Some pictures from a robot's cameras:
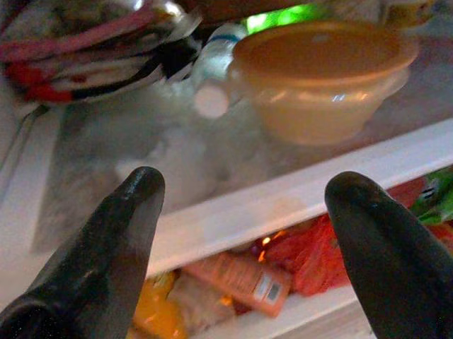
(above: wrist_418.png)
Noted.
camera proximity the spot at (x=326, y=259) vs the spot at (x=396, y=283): the spot at (x=396, y=283)
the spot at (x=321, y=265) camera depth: 28.6 centimeters
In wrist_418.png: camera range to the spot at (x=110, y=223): 6.6 centimeters
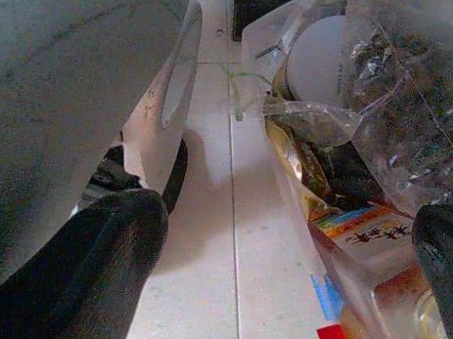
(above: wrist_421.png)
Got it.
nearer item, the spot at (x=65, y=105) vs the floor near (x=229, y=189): the spot at (x=65, y=105)
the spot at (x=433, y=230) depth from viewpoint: 8.9 centimeters
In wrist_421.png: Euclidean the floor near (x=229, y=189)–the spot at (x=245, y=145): 6.9 centimeters
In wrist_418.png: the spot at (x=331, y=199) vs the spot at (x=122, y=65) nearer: the spot at (x=331, y=199)
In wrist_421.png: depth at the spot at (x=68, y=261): 6.7 centimeters
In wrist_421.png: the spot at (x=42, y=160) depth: 8.5 centimeters
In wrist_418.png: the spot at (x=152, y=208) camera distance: 9.0 centimeters
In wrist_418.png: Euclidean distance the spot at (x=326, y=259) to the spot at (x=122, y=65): 28.9 centimeters
